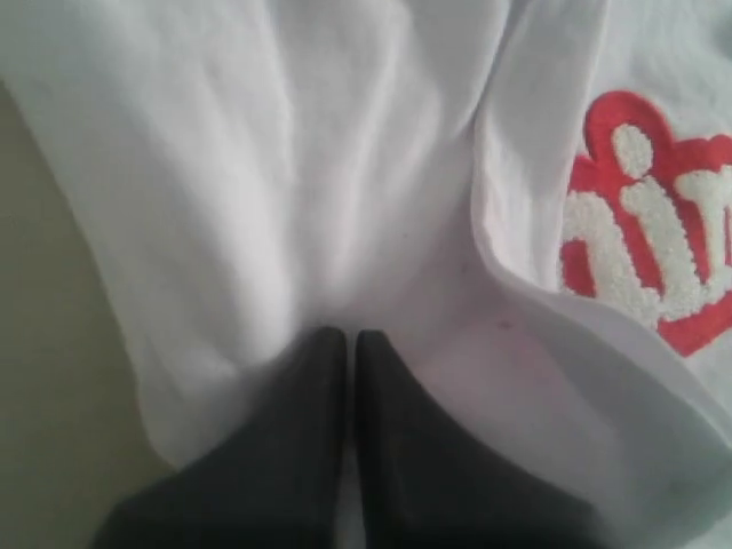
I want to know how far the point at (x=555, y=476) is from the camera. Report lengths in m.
Measured from the camera, the point at (x=555, y=476) is 0.147 metres away.
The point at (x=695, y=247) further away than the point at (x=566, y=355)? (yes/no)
Yes
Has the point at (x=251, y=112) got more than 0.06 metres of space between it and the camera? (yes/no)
Yes
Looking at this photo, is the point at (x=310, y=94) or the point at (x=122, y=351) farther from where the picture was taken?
Comparing how far the point at (x=310, y=94) and the point at (x=122, y=351) are from the camera, the farther is the point at (x=310, y=94).
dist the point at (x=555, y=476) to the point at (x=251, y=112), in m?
The distance of the point at (x=555, y=476) from the point at (x=251, y=112) is about 0.118 metres.
